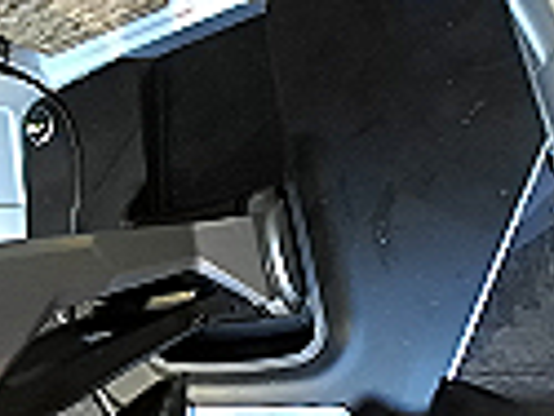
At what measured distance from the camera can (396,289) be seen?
0.377 meters

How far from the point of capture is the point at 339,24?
43.1 cm

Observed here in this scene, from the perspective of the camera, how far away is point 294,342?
40.0 cm

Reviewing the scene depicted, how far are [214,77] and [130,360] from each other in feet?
1.374

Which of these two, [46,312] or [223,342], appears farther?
[223,342]

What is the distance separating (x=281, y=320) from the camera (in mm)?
432

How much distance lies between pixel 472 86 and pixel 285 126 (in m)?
0.185

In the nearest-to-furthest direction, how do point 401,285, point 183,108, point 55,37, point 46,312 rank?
point 46,312, point 401,285, point 183,108, point 55,37

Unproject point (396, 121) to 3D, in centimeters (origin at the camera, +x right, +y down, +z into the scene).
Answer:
(11.9, -8.7, 39.9)

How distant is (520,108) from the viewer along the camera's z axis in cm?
36.6

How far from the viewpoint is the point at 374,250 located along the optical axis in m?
0.388

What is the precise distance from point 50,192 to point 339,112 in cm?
42.3

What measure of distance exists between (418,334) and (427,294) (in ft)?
0.123

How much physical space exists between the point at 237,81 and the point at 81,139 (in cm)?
23.7

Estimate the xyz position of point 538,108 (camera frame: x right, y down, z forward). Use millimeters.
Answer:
(232, -89, 362)

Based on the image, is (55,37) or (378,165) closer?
(378,165)

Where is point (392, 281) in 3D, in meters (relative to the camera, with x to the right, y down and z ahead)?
(0.110, 0.070, 0.379)

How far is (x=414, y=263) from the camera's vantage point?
376 mm

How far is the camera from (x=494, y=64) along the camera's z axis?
37.7cm

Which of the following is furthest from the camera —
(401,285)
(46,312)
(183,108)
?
(183,108)

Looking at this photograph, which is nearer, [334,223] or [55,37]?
[334,223]

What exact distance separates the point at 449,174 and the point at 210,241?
9.53 inches

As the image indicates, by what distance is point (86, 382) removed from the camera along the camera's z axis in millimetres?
161
